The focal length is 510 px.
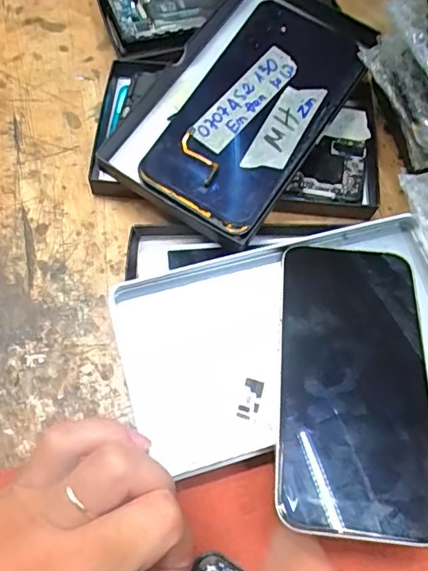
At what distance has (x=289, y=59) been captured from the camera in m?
0.311

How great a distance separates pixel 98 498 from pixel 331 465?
0.323 ft

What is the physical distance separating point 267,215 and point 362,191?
6.4 centimetres

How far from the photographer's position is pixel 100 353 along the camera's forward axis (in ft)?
0.914

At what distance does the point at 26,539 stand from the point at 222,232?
0.175 metres

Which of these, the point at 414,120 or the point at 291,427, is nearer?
the point at 291,427

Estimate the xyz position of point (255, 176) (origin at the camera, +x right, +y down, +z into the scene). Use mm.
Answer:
(24, -63, 292)

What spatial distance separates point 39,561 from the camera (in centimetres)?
18.6

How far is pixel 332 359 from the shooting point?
0.799 feet

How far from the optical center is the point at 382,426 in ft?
0.745

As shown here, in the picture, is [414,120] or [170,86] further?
[170,86]

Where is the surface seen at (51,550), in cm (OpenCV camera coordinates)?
(-6.1, 9.9, 18.8)

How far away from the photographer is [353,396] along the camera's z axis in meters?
0.235

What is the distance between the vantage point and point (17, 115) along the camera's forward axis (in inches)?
13.16

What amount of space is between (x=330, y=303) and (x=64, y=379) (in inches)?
5.79

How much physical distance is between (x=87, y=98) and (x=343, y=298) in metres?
0.218

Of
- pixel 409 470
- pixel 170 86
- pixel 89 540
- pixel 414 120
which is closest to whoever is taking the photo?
pixel 89 540

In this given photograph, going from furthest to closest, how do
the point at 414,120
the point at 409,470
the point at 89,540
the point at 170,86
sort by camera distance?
the point at 170,86 > the point at 414,120 > the point at 409,470 > the point at 89,540

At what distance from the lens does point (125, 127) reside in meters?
0.302

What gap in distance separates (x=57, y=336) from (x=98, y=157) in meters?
0.105

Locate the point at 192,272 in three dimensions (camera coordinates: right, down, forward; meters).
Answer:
(-0.012, -0.007, 0.274)

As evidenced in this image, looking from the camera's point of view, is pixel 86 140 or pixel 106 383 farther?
pixel 86 140

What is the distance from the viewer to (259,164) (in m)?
0.294
